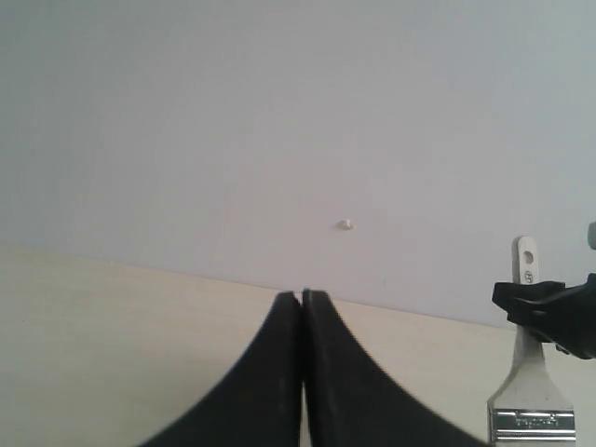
**Question:** Is pixel x=36, y=79 less than 1.8 metres from the camera? (yes/no)
**Answer:** Yes.

**Question:** how about pixel x=357, y=318, is it farther than 1 metre from the camera
(yes/no)
**Answer:** No.

**Question:** depth of pixel x=322, y=324
**Answer:** 0.096 metres.

**Question:** From this vantage point, how far off is pixel x=505, y=20?
**Answer:** 0.679 metres.

**Question:** From the camera, how far is pixel x=83, y=126?
**Answer:** 0.733 metres.

**Question:** What is the distance between the camera and pixel x=225, y=79?
**Answer:** 0.710 metres.

**Question:** Depth reading at pixel x=277, y=67?
**Answer:** 0.704 metres.

